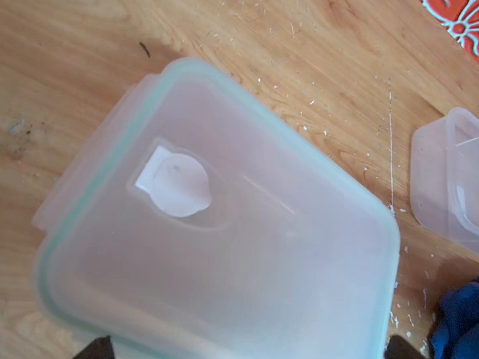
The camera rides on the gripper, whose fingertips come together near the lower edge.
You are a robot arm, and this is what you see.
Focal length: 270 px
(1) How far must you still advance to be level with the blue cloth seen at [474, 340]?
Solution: 0.122 m from the fingertips.
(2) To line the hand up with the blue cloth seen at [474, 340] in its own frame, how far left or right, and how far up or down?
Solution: You'd move 0.233 m to the right and 0.159 m down.
